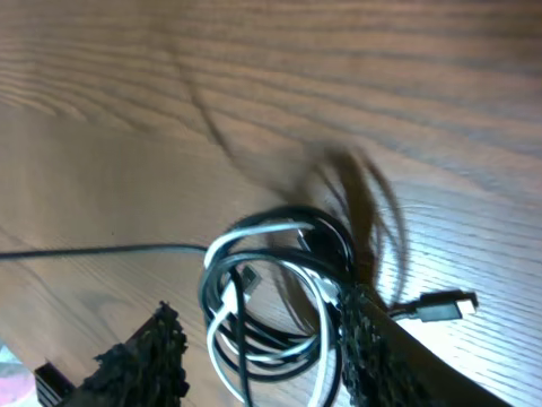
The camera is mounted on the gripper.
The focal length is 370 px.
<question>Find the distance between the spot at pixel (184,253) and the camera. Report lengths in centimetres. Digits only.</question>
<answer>30.8</answer>
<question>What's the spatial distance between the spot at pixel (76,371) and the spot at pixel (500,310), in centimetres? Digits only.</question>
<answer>52.3</answer>
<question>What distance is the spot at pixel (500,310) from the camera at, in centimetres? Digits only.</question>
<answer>18.6</answer>
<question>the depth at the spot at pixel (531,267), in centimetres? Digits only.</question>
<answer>17.5</answer>
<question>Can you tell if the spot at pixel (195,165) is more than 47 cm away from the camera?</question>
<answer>Nope.</answer>
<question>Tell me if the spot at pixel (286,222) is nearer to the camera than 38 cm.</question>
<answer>Yep.</answer>
